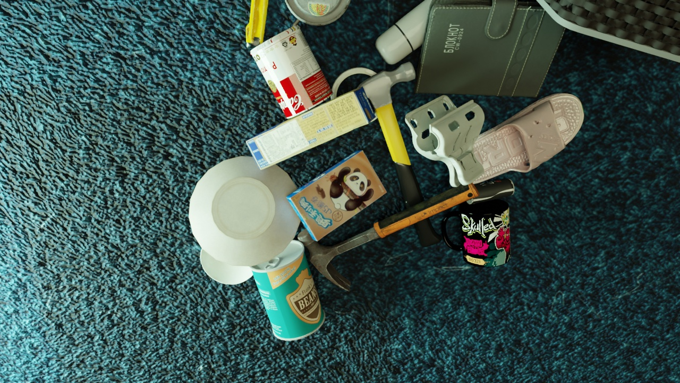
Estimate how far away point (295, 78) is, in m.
0.72
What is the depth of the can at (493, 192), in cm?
85.3
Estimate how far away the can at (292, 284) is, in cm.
86.3
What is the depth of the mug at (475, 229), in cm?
86.3
